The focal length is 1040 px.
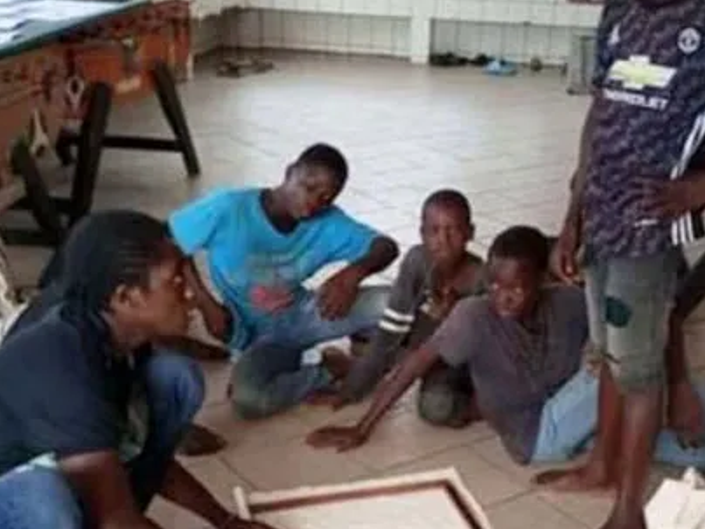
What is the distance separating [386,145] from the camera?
5189mm

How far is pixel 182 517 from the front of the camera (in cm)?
215

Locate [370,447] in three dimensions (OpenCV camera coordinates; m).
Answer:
(0.04, 0.43, 2.44)

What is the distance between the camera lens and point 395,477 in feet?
7.54

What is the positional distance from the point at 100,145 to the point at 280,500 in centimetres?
202

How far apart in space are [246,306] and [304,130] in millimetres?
2923

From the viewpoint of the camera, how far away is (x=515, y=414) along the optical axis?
236 cm

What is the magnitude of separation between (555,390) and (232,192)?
36.8 inches

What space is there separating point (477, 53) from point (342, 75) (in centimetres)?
120

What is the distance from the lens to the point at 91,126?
3.76 meters

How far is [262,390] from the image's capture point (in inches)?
100

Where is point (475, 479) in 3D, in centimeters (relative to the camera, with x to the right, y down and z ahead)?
(27, 48, 230)

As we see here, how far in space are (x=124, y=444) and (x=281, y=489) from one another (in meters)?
0.57

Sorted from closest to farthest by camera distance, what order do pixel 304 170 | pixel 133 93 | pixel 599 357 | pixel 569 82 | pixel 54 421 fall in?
pixel 54 421, pixel 599 357, pixel 304 170, pixel 133 93, pixel 569 82

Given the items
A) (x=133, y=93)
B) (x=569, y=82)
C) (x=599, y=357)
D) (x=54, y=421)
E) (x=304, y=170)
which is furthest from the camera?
(x=569, y=82)

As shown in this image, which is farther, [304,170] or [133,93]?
[133,93]

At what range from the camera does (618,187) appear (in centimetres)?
186

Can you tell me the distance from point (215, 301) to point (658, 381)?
1.15 metres

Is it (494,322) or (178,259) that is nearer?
(178,259)

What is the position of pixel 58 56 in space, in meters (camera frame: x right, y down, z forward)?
(-0.90, -0.64, 3.36)

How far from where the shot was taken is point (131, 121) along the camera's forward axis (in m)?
5.64

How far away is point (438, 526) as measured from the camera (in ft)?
6.95

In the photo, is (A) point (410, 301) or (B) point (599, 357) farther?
(A) point (410, 301)
